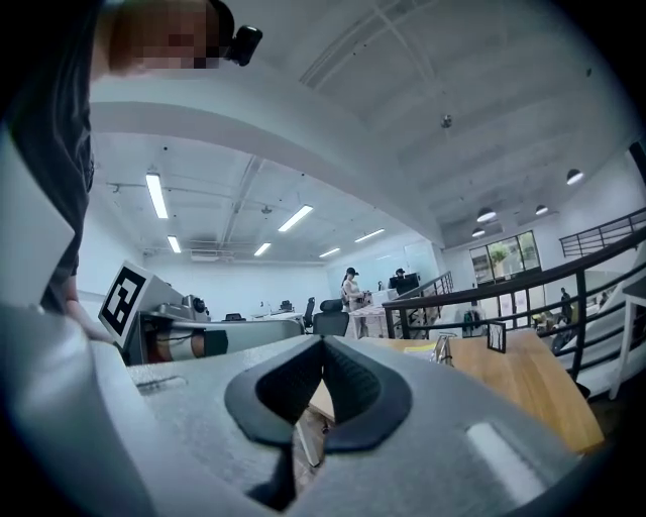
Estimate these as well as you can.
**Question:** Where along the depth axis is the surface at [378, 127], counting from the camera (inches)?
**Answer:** Estimated at 79.4 in.

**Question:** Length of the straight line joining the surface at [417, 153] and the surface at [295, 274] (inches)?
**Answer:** Best guess: 220.0 in.

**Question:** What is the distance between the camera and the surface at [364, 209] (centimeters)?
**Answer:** About 476.0 cm from the camera.

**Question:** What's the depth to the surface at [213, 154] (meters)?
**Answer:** Somewhere near 1.770 m.

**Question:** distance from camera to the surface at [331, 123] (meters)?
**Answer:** Estimated at 1.267 m.

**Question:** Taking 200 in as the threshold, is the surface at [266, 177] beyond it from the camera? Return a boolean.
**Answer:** False

